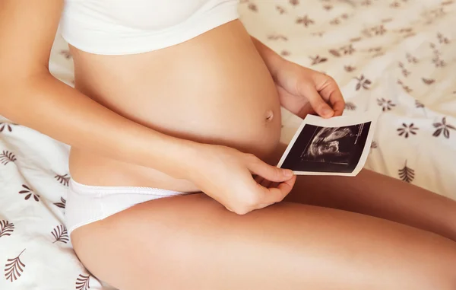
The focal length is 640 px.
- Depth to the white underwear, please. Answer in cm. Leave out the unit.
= 100.6
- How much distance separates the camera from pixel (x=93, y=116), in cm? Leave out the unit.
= 92.9
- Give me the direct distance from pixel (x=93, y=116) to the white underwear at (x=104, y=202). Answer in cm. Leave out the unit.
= 15.3
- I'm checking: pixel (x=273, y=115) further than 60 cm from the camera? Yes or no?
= yes
